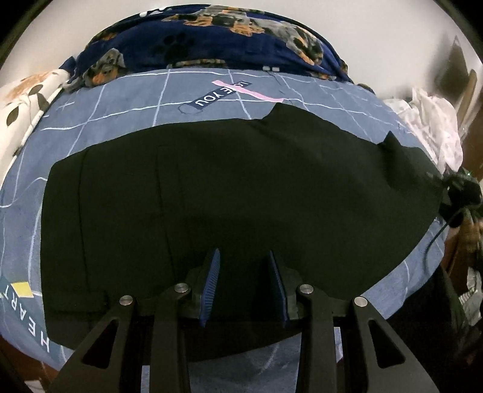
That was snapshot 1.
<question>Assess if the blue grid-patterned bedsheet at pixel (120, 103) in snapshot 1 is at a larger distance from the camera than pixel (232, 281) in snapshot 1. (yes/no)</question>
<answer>Yes.</answer>
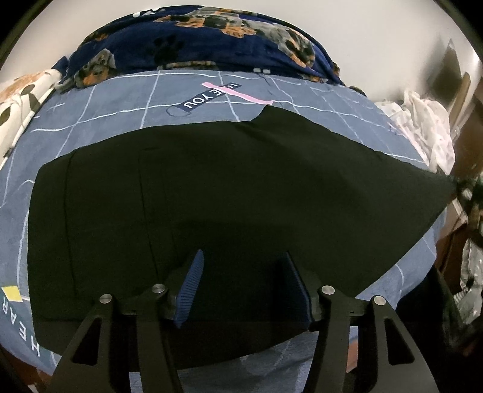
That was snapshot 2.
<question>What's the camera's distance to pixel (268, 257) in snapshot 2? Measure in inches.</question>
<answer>In camera coordinates, pixel (268, 257) in snapshot 2 has a depth of 4.6 inches.</answer>
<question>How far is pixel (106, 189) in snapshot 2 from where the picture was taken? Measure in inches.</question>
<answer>The picture puts pixel (106, 189) in snapshot 2 at a depth of 4.1 inches.</answer>
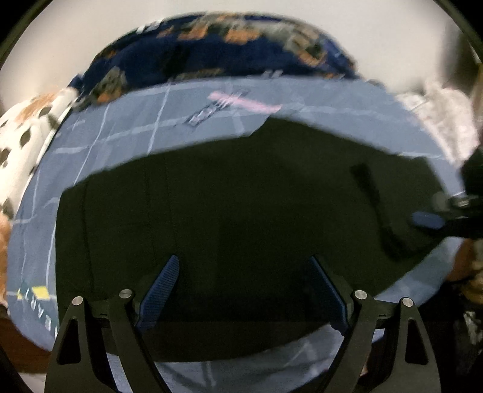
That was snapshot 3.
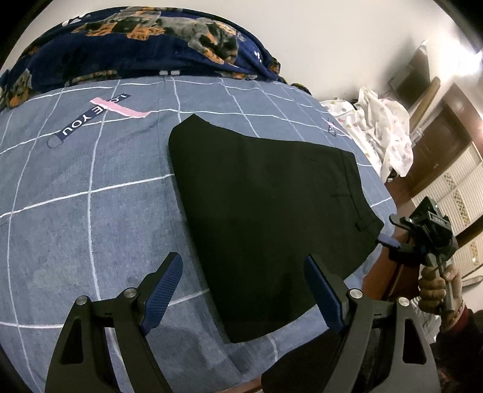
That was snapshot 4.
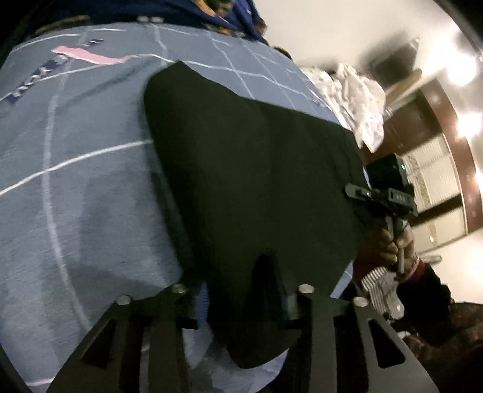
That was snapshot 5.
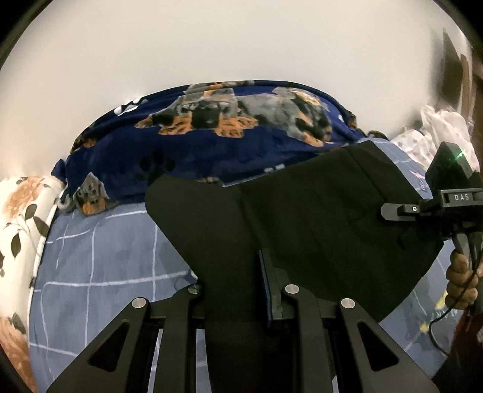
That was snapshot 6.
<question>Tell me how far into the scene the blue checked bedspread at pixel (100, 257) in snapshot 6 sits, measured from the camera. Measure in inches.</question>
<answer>From the lens, the blue checked bedspread at pixel (100, 257) in snapshot 6 is about 8.9 inches away.</answer>
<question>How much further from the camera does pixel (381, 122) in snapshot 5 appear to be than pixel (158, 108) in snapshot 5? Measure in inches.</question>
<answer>The extra depth of pixel (381, 122) in snapshot 5 over pixel (158, 108) in snapshot 5 is 30.9 inches.</answer>
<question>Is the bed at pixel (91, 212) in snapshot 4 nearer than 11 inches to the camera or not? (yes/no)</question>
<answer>Yes.</answer>
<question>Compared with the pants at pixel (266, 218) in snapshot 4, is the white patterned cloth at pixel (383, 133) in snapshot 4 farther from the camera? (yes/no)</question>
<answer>Yes.</answer>
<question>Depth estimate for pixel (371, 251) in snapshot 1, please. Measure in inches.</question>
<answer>The depth of pixel (371, 251) in snapshot 1 is 5.5 inches.</answer>
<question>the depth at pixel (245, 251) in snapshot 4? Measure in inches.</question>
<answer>From where the picture was taken, pixel (245, 251) in snapshot 4 is about 6.5 inches away.</answer>
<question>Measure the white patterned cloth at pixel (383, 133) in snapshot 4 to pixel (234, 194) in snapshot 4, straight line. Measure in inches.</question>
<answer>In the real scene, the white patterned cloth at pixel (383, 133) in snapshot 4 and pixel (234, 194) in snapshot 4 are separated by 40.5 inches, point to point.</answer>
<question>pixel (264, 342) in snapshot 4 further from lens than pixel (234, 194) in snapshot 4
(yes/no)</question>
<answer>No.</answer>
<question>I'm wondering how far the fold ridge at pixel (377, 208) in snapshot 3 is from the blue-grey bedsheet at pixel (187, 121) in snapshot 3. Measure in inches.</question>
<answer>The straight-line distance between the blue-grey bedsheet at pixel (187, 121) in snapshot 3 and the fold ridge at pixel (377, 208) in snapshot 3 is 10.8 inches.</answer>
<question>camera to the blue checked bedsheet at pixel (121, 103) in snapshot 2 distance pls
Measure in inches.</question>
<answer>The blue checked bedsheet at pixel (121, 103) in snapshot 2 is at a depth of 8.1 inches.</answer>
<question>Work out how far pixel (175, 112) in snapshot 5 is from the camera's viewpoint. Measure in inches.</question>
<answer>The distance between the lens and pixel (175, 112) in snapshot 5 is 4.9 inches.</answer>
